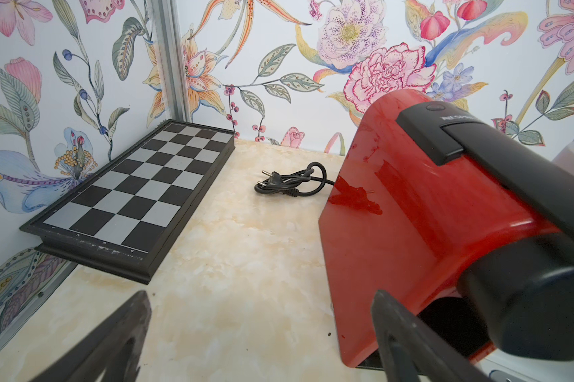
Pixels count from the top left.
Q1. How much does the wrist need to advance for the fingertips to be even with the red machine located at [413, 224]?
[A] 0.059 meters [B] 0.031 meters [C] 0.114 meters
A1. A

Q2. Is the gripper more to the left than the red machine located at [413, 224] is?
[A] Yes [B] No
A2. A

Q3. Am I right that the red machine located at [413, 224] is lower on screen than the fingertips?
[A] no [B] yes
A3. A

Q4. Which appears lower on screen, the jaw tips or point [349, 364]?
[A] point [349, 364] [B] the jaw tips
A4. A

